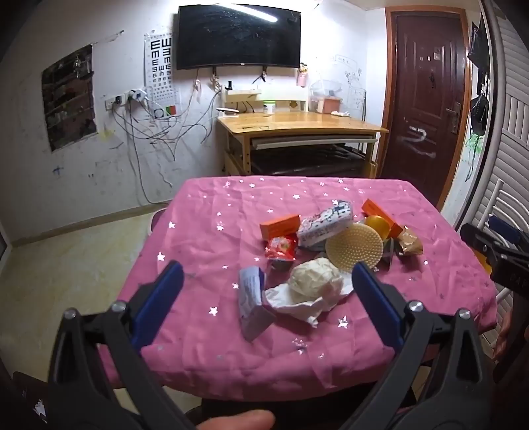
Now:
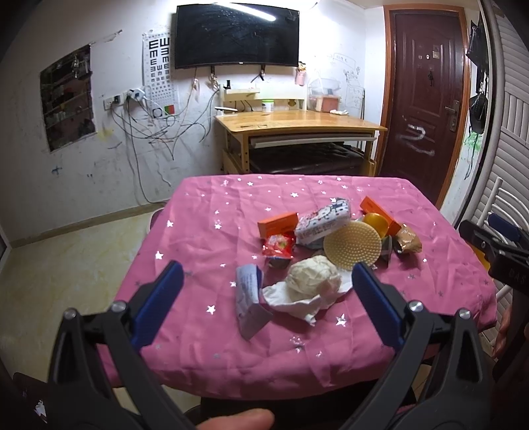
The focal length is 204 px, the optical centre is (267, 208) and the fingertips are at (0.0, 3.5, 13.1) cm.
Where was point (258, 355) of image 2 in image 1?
[261, 356]
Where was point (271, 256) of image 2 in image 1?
[274, 258]
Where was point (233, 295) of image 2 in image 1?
[235, 297]
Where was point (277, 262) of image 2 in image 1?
[280, 264]
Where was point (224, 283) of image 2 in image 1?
[227, 285]
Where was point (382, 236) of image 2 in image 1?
[384, 239]
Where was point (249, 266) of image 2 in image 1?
[252, 268]
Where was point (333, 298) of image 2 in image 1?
[335, 300]
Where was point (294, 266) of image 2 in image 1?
[296, 268]
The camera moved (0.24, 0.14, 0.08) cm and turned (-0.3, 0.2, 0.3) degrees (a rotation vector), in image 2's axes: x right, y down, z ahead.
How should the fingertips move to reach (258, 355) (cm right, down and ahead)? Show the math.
Match in image 1: (261, 356)
Lens distortion: too large to triangulate
Depth by eye ≈ 15.0 cm
Right of the camera ≈ -0.8 cm
Down from the camera ≈ 13.3 cm
From the fingertips = (right, down, depth) - fingertips = (-0.8, 13.3, 15.0) - (0.0, 3.5, 13.1) = (-0.8, 9.8, 1.9) cm
Between the fingers? no
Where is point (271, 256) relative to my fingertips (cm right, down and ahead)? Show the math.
Match in image 1: (274, 258)
Lens distortion: small
Without the rotation = (274, 258) rotated by (0.3, -0.2, -0.3) degrees = (274, 257)
Shift in x = 274 - 271 = 3 px, too small to triangulate
Depth by eye ≈ 21.6 cm
Right of the camera = (x - centre x) × depth / focal length = (271 - 267) × 21.6 / 204 = 0.4 cm
Down from the camera = (y - centre y) × depth / focal length = (256 - 208) × 21.6 / 204 = 5.1 cm
From the fingertips = (right, down, depth) - fingertips = (0.4, 5.1, 21.6) - (0.0, 3.5, 13.1) = (0.4, 1.6, 8.5) cm
Between the fingers? no
